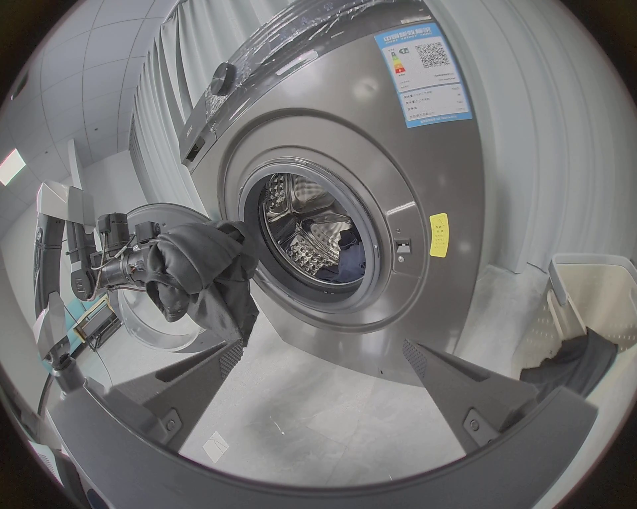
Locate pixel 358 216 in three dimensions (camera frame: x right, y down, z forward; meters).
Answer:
(0.053, -0.050, 0.223)

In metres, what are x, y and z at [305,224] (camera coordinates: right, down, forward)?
(-0.054, -0.122, 0.698)

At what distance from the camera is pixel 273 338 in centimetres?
73.9

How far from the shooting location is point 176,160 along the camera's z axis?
107.4 cm

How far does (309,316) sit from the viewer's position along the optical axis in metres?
0.44

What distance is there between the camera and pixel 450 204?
154mm

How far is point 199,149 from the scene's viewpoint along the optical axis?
31.2 cm

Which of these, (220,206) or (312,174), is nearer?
(312,174)

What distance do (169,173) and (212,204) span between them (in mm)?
1612

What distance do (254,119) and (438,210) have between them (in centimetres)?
28.2

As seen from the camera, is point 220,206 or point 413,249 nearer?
point 413,249

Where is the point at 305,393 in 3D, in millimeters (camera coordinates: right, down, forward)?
(-46, 461, 475)

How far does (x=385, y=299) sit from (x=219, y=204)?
426mm

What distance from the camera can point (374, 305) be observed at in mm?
297

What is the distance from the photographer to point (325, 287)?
0.44 metres

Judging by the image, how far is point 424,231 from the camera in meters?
0.19

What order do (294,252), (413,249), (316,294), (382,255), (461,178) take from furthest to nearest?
(294,252)
(316,294)
(382,255)
(413,249)
(461,178)

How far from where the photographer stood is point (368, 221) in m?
0.22

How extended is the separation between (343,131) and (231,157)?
23.5 centimetres

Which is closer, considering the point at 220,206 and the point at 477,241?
the point at 477,241

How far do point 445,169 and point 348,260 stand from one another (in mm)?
314

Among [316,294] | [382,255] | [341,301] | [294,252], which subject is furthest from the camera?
[294,252]

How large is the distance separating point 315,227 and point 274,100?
1.696ft
